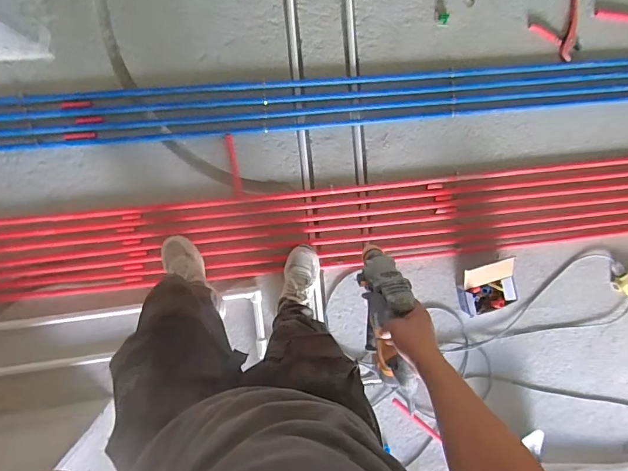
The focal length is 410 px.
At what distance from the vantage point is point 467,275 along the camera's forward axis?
1.410 m

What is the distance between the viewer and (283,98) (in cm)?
136.6

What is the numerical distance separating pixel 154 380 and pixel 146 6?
3.845 ft

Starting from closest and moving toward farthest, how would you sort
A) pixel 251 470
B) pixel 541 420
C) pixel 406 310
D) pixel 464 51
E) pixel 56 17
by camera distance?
pixel 251 470 < pixel 406 310 < pixel 56 17 < pixel 464 51 < pixel 541 420

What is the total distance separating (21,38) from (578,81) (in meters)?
1.771

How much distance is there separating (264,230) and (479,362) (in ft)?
3.020

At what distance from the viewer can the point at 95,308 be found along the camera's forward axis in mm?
1376

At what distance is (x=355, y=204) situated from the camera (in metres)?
1.408

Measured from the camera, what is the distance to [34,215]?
1.333 metres

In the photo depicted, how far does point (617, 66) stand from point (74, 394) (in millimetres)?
2237

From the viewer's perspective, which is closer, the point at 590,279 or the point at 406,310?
the point at 406,310

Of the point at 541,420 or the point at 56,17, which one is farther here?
the point at 541,420

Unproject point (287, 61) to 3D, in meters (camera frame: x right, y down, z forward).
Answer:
(-0.082, -0.560, 1.352)

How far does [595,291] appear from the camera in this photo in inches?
60.39

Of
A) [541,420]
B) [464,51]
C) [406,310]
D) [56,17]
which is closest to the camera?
[406,310]

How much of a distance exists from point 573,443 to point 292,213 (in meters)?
1.434

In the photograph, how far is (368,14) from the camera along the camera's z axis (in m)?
1.363

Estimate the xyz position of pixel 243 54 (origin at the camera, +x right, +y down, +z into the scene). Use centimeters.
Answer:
(-22.1, -57.1, 133.3)

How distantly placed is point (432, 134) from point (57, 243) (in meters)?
1.280

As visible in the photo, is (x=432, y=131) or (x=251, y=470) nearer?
(x=251, y=470)

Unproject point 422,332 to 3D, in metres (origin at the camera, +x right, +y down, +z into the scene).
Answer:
(0.164, 0.146, 0.611)

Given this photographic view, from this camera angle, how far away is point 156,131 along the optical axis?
1339mm

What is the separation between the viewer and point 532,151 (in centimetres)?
149.4
